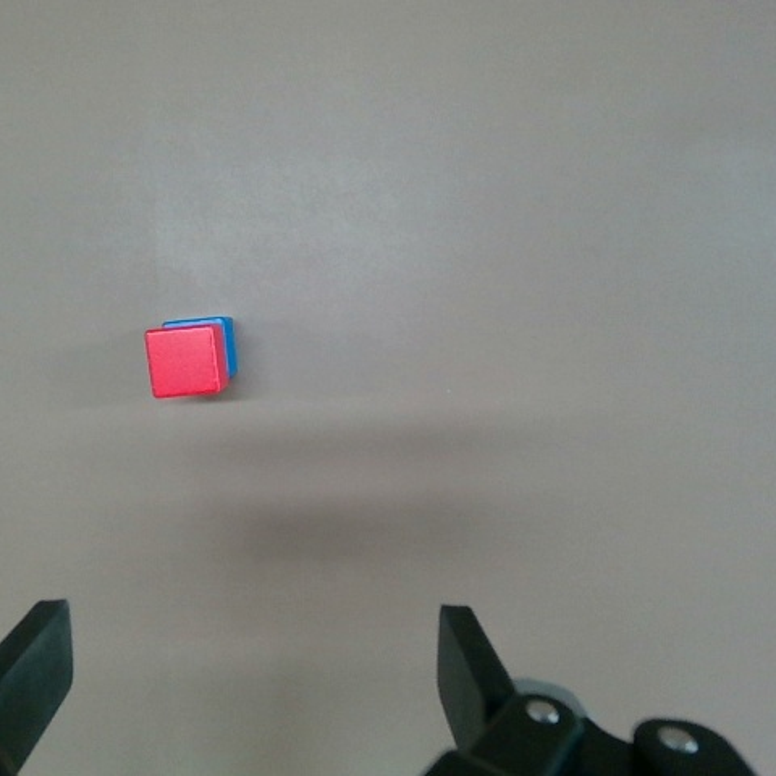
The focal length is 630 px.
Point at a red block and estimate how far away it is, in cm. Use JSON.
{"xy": [188, 354], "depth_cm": 44.4}
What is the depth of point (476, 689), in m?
0.115
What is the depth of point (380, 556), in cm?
55.9
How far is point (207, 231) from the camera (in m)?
0.527
